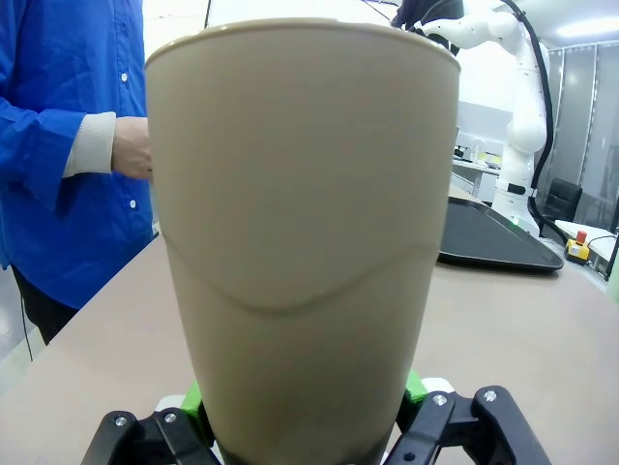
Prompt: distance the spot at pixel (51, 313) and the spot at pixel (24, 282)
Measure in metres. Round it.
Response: 0.07 metres

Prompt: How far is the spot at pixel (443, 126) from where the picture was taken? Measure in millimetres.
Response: 61 millimetres

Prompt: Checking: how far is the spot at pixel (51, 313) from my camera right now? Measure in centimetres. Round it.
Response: 47 centimetres

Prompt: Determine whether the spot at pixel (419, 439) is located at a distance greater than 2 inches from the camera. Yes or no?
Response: yes

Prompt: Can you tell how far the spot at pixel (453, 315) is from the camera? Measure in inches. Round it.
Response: 11 inches

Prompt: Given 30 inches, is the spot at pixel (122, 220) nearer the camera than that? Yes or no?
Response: yes

